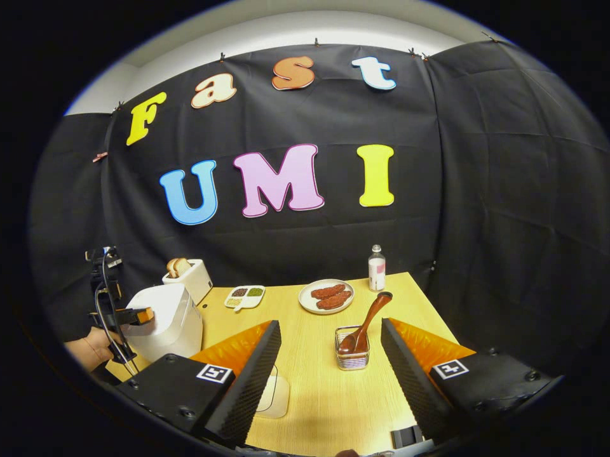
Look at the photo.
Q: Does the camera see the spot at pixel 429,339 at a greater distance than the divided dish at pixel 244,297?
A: Nope.
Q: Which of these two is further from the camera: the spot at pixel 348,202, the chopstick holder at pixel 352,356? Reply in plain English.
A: The spot at pixel 348,202 is the more distant one.
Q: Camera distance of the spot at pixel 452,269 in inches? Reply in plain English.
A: 30.3in, roughly.
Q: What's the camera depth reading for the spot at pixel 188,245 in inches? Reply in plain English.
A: Somewhere near 34.9in.
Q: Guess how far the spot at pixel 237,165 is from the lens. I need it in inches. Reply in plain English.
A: 31.2in or so.
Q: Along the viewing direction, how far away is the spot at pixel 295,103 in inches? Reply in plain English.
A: Somewhere near 28.5in.
